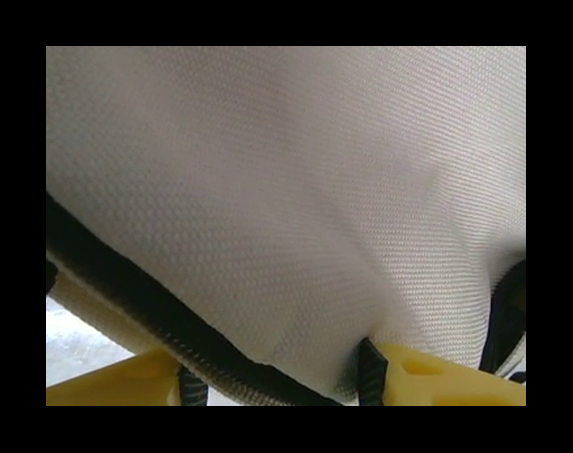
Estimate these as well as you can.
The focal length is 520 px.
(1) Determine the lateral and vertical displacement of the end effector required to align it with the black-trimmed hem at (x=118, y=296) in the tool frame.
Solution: left 2.1 cm, then up 3.0 cm
